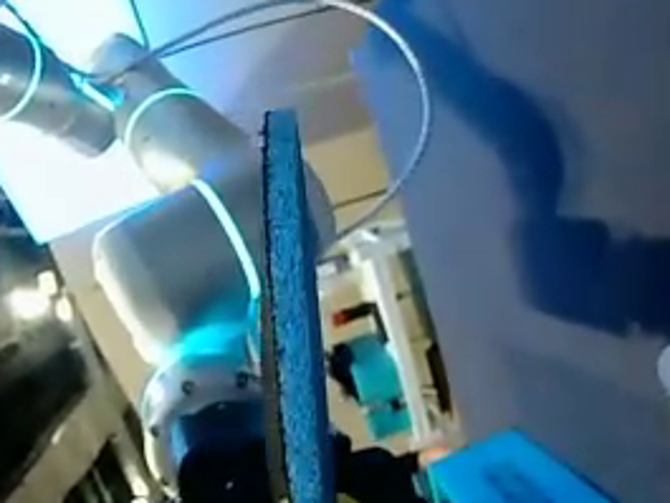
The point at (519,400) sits 66.7 cm from the camera.
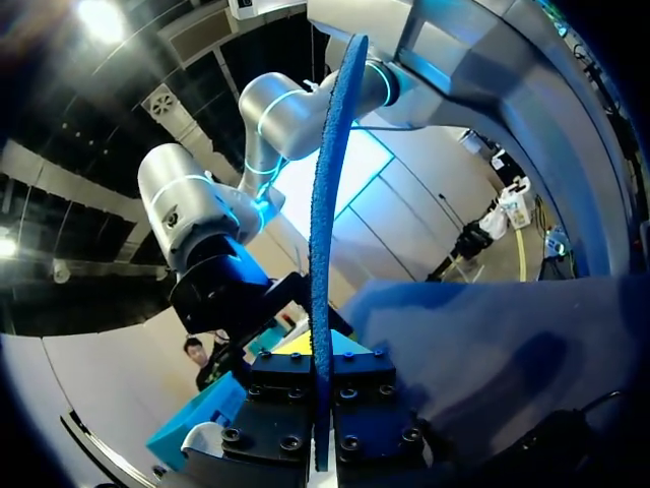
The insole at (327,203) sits 6.8 cm from the camera.
